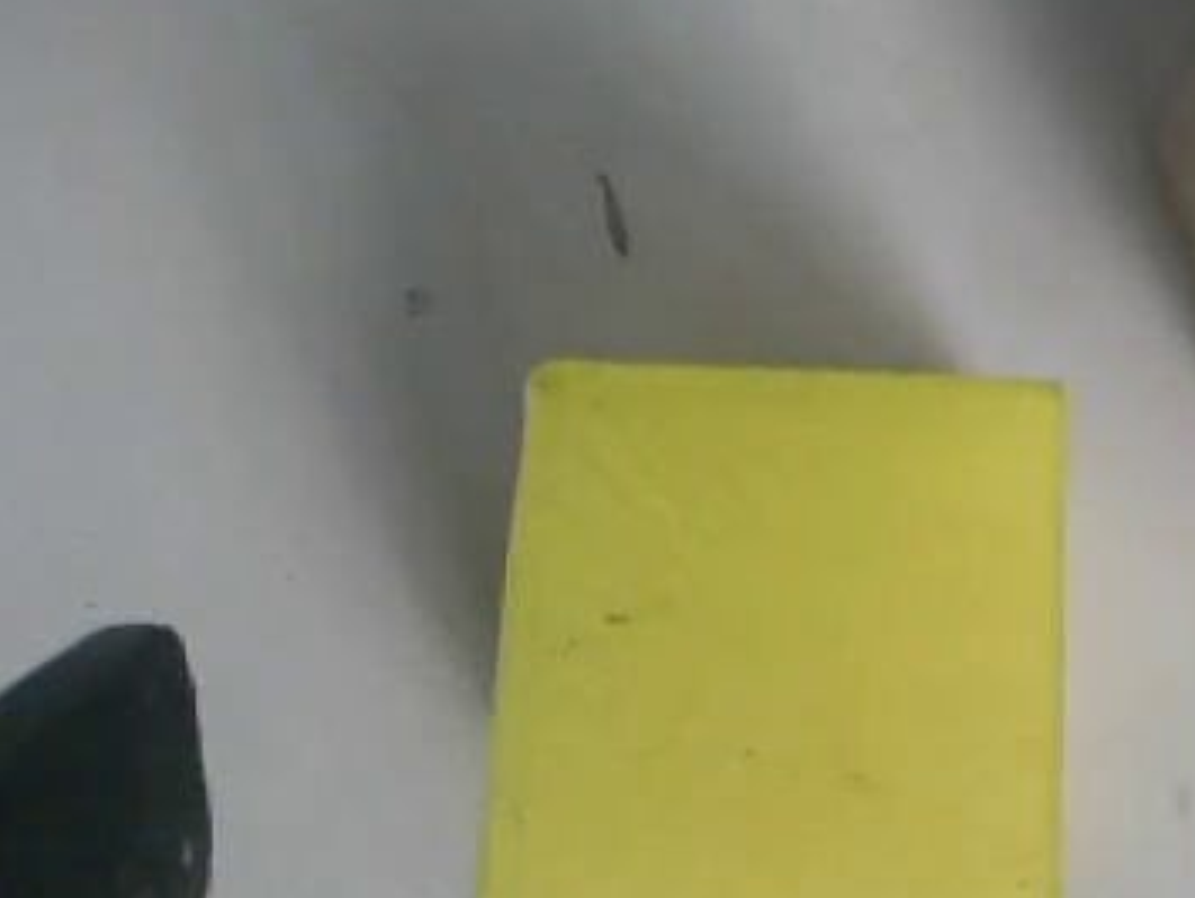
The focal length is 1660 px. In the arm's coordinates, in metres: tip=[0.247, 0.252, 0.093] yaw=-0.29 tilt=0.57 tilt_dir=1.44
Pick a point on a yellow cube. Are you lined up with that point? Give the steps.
Yellow cube: pixel (781, 724)
Spot straight below the gripper: (851, 699)
Gap right in the picture ~ -0.006 m
Gap up in the picture ~ -0.003 m
Picture right, in the arm's axes = (cos(yaw), sin(yaw)) = (cos(-0.29), sin(-0.29)) = (0.958, -0.286)
Picture up, in the arm's axes = (-sin(yaw), cos(yaw)) = (0.286, 0.958)
Move = gap right * picture right + gap up * picture up = -0.006 * (0.958, -0.286) + (-0.003) * (0.286, 0.958) = (-0.007, -0.001) m
Goal = tip + move = (0.247, 0.252) + (-0.007, -0.001) = (0.240, 0.251) m
Length of the move = sqrt((-0.007)**2 + (-0.001)**2) = 0.007 m
Lined up (within 0.02 m)? 0.007 < 0.02, so yes
